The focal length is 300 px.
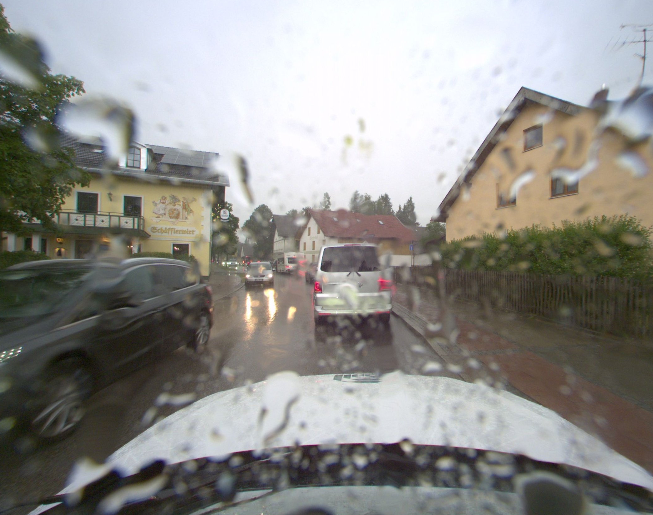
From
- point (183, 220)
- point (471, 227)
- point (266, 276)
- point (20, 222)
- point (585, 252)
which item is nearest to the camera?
point (585, 252)

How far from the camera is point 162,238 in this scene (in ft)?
70.1

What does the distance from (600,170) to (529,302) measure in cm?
672

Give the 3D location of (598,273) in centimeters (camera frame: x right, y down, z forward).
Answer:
(513, 30, 525)

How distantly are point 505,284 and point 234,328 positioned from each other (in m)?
7.18

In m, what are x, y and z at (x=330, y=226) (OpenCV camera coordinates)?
(0.76, -4.30, 43.22)

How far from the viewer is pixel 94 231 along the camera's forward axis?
750 inches

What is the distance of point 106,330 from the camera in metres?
3.35

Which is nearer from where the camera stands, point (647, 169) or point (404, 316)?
point (404, 316)

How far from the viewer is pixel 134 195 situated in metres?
20.9

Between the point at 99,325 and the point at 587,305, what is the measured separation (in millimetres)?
7872

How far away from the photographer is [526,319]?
6.72 metres

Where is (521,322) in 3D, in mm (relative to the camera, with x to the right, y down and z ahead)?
(4290, 1415, 6268)

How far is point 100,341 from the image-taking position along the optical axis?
3.34 m

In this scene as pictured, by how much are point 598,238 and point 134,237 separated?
72.8ft

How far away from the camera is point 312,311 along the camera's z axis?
6642 mm

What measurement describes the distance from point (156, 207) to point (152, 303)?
1964 centimetres

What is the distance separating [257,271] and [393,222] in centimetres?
3384

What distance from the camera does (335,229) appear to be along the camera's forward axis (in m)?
42.8

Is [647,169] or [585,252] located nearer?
[585,252]

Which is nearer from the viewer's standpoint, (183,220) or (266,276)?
(266,276)

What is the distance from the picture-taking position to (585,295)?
217 inches

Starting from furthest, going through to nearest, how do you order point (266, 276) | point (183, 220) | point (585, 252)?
1. point (183, 220)
2. point (266, 276)
3. point (585, 252)
